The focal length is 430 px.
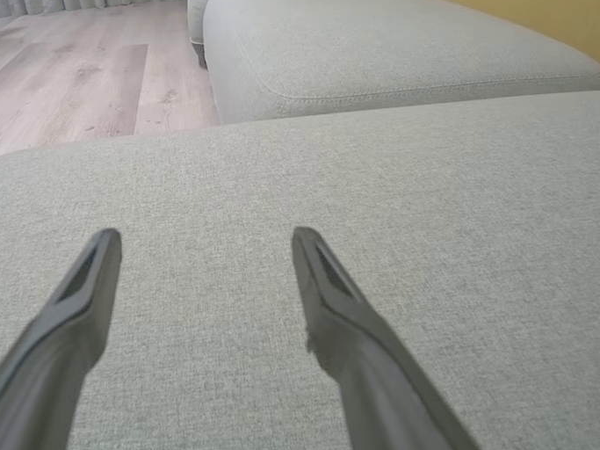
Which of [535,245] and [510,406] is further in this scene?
[535,245]

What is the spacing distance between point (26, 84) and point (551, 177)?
75.69 inches

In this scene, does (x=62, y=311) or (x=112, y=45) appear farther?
(x=112, y=45)

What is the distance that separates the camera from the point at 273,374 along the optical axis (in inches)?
8.03

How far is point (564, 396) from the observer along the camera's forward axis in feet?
0.690

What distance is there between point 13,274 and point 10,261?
0.017 metres

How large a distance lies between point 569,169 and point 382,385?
340mm

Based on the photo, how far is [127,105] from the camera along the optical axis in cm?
143.3

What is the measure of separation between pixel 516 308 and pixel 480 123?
0.235 m

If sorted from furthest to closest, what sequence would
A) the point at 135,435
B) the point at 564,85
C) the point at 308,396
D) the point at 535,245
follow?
the point at 564,85 > the point at 535,245 > the point at 308,396 > the point at 135,435

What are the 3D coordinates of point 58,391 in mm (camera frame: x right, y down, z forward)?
(-38, 27, 63)

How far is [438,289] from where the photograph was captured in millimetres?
251

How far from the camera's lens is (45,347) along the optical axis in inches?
2.49

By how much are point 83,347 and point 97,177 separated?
0.312 meters

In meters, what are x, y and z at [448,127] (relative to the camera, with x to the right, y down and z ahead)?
(0.132, -0.090, 0.423)

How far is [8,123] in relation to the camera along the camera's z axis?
130.0 centimetres

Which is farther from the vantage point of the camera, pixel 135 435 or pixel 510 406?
pixel 510 406

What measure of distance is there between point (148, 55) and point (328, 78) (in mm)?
1616

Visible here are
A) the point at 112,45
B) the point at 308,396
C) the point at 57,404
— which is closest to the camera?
the point at 57,404

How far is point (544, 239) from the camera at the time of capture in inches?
11.26

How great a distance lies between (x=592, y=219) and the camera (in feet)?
0.998

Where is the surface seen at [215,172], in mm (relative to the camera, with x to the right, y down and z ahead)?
(-69, -43, 345)

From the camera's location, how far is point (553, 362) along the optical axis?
222 millimetres
